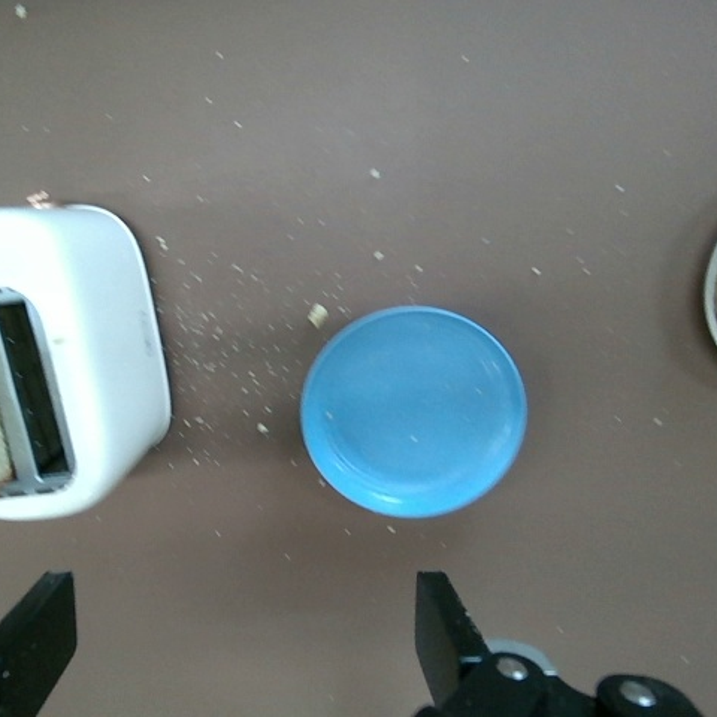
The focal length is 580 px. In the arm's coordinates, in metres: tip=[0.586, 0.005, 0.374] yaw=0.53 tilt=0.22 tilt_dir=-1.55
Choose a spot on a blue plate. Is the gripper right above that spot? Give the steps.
Blue plate: pixel (414, 410)
Spot straight below the gripper: (316, 319)
Error right in the image ≈ 0.090 m
Error up in the image ≈ -0.082 m
Image right, in the arm's axes = (cos(yaw), sin(yaw)) = (cos(0.53), sin(0.53)) = (0.863, 0.506)
Image up, in the arm's axes = (-sin(yaw), cos(yaw)) = (-0.506, 0.863)
Move = error right × image right + error up × image up = 0.090 × (0.863, 0.506) + (-0.082) × (-0.506, 0.863) = (0.119, -0.025) m
Target = tip + move = (0.586, 0.005) + (0.119, -0.025) = (0.705, -0.020) m
Distance to move = √(0.119² + (-0.025)²) = 0.122 m
Lined up (within 0.02 m)? 0.122 ≥ 0.02, so no
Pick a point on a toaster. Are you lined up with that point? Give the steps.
Toaster: pixel (48, 284)
Spot straight below the gripper: (316, 319)
Error right in the image ≈ -0.167 m
Error up in the image ≈ 0.056 m
Image right, in the arm's axes = (cos(yaw), sin(yaw)) = (cos(0.53), sin(0.53)) = (0.863, 0.506)
Image up, in the arm's axes = (-sin(yaw), cos(yaw)) = (-0.506, 0.863)
Move = error right × image right + error up × image up = -0.167 × (0.863, 0.506) + 0.056 × (-0.506, 0.863) = (-0.172, -0.036) m
Target = tip + move = (0.586, 0.005) + (-0.172, -0.036) = (0.414, -0.031) m
Distance to move = √((-0.172)² + (-0.036)²) = 0.176 m
Lined up (within 0.02 m)? 0.176 ≥ 0.02, so no
